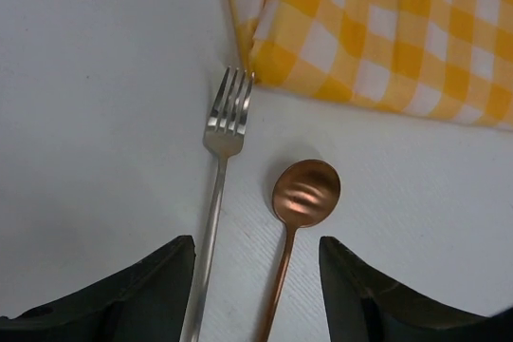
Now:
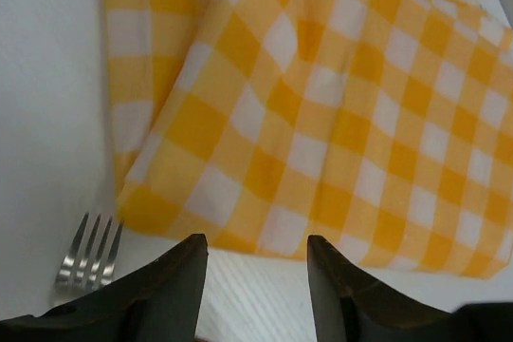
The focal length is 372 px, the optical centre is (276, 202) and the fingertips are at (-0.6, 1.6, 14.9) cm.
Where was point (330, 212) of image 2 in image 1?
[407, 65]
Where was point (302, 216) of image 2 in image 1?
[385, 68]
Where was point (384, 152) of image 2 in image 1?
[445, 17]
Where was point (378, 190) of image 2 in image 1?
[443, 48]
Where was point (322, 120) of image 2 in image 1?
out of view
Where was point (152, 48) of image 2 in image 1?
out of view
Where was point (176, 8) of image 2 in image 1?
out of view
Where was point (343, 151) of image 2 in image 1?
[412, 16]
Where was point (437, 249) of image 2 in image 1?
[497, 100]
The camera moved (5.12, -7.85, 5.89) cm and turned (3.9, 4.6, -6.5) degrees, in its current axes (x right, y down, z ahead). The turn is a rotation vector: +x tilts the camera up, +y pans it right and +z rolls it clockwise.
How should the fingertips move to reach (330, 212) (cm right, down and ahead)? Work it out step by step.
In image 1: (407, 65)
Lens distortion: small
Without the rotation = (407, 65) rotated by (-3.9, -4.6, 6.5) degrees = (384, 109)
Disparity in y = 109 − 212 = -103 px
Pixels from centre = 109 − 202 = -93 px
Depth = (focal length × move down − pixels from centre × move ahead) / disparity = (372 × (-7.85) − (-93) × 5.89) / (-103) = (-2920.2 − (-547.77)) / (-103) = -2372.43 / (-103) = 23.0 cm
Right of the camera = (x − centre x) × depth / focal length = (330 − 276) × 23.0 / 372 = 3.3 cm
Down from the camera = (y − centre y) × depth / focal length = (212 − 202) × 23.0 / 372 = 0.6 cm
From the fingertips = (right, down, depth) − fingertips = (3.3, 0.6, 23.0) − (-0.6, 1.6, 14.9) = (3.9, -1.0, 8.1) cm
If I closed now, would that point be between the fingertips? no
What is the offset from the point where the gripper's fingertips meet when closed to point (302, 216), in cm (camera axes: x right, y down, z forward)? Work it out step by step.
In image 1: (385, 68)
Lens distortion: small
Without the rotation = (385, 68) rotated by (-3.9, -4.6, 6.5) degrees = (364, 109)
Disparity in y = 109 − 216 = -107 px
Pixels from centre = 109 − 202 = -93 px
Depth = (focal length × move down − pixels from centre × move ahead) / disparity = (372 × (-7.85) − (-93) × 5.89) / (-107) = (-2920.2 − (-547.77)) / (-107) = -2372.43 / (-107) = 22.2 cm
Right of the camera = (x − centre x) × depth / focal length = (302 − 276) × 22.2 / 372 = 1.6 cm
Down from the camera = (y − centre y) × depth / focal length = (216 − 202) × 22.2 / 372 = 0.8 cm
From the fingertips = (right, down, depth) − fingertips = (1.6, 0.8, 22.2) − (-0.6, 1.6, 14.9) = (2.2, -0.8, 7.3) cm
If I closed now, would that point be between the fingertips? no
